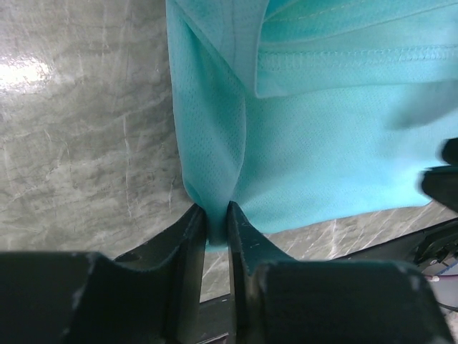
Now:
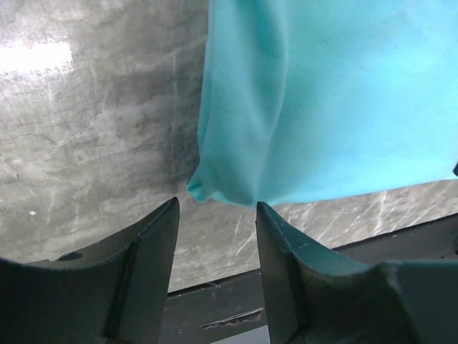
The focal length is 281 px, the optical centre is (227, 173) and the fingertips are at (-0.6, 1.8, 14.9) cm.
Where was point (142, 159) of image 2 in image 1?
[98, 205]
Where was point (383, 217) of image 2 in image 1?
[336, 243]
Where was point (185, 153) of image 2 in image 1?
[140, 198]
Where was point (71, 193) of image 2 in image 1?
[28, 238]
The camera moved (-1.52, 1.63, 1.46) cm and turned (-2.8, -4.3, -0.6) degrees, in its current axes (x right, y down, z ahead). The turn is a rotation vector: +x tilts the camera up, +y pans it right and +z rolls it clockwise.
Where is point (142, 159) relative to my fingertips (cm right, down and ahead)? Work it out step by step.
Same point in image 1: (98, 205)
Lens distortion: small
With the camera's turn undone = (98, 205) rotated by (2.8, 4.3, 0.6) degrees = (123, 189)
Parallax in y = 189 - 159 = 30 px
Pixels from centre = 189 - 173 = 16 px
Depth = (focal length * move down - pixels from centre * move ahead) / parallax = (281 * 1.63 - 16 * 1.46) / 30 = (458.03 - 23.36) / 30 = 434.67 / 30 = 14.5 cm
Right of the camera = (x - centre x) * depth / focal length = (142 - 227) * 14.5 / 281 = -4.4 cm
Down from the camera = (y - centre y) * depth / focal length = (159 - 173) * 14.5 / 281 = -0.7 cm
Offset = (right, down, depth) - fingertips = (-4.4, -0.7, 14.5) - (-0.6, 1.8, 14.9) = (-3.8, -2.5, -0.4) cm
Would the fingertips close on that exact spot? no
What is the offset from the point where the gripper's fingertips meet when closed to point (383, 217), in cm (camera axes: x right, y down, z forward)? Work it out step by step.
Same point in image 1: (336, 243)
Lens distortion: small
With the camera's turn undone = (336, 243) rotated by (2.8, 4.3, 0.6) degrees = (359, 232)
Parallax in x = 359 - 383 = -24 px
Pixels from centre = 359 - 227 = 132 px
Depth = (focal length * move right - pixels from centre * move ahead) / parallax = (281 * (-1.52) - 132 * 1.46) / (-24) = (-427.12 - 192.72) / (-24) = -619.84 / (-24) = 25.8 cm
Right of the camera = (x - centre x) * depth / focal length = (383 - 227) * 25.8 / 281 = 14.3 cm
Down from the camera = (y - centre y) * depth / focal length = (217 - 173) * 25.8 / 281 = 4.0 cm
Offset = (right, down, depth) - fingertips = (14.3, 4.0, 25.8) - (-0.6, 1.8, 14.9) = (14.9, 2.2, 10.9) cm
Would the fingertips close on that exact spot? no
